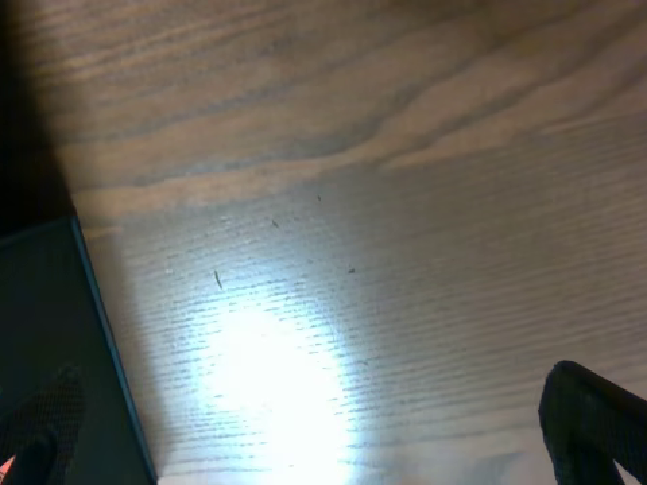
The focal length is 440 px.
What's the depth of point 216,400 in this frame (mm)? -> 256 mm
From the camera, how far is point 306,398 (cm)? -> 25.5 cm
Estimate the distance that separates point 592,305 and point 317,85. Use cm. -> 18.3 cm
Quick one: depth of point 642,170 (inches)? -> 8.7 in
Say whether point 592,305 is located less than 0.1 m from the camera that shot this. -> No
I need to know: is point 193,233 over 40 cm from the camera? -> No
